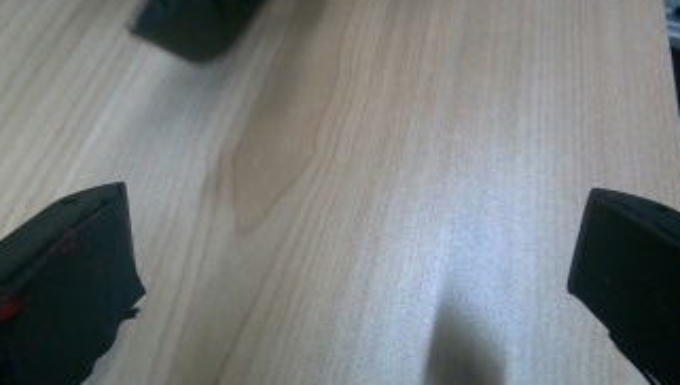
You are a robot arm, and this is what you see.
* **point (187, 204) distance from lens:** 12.7 cm.
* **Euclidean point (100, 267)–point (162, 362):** 4.2 cm.
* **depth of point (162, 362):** 10.7 cm.
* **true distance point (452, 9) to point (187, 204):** 12.3 cm.
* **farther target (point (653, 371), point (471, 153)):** Point (471, 153).
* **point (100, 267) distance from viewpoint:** 7.6 cm.
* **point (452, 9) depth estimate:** 17.7 cm.
